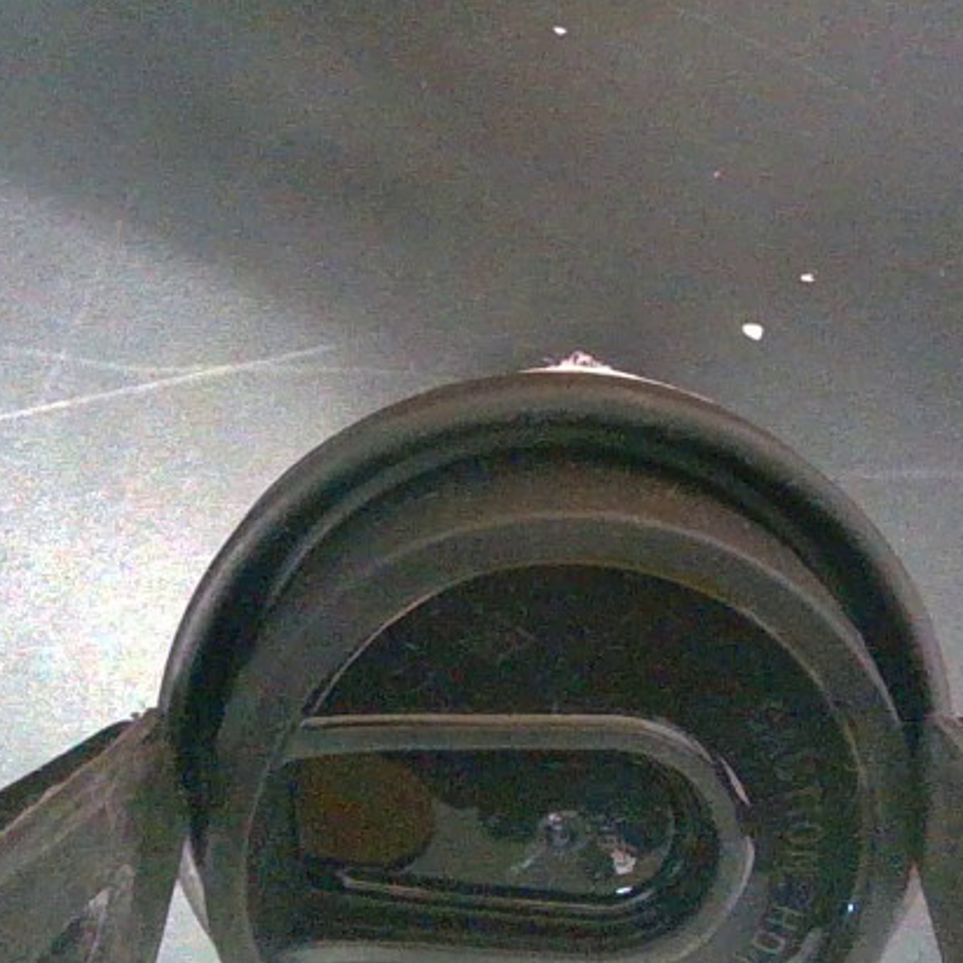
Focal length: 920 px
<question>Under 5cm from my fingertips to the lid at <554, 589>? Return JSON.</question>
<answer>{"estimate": true}</answer>
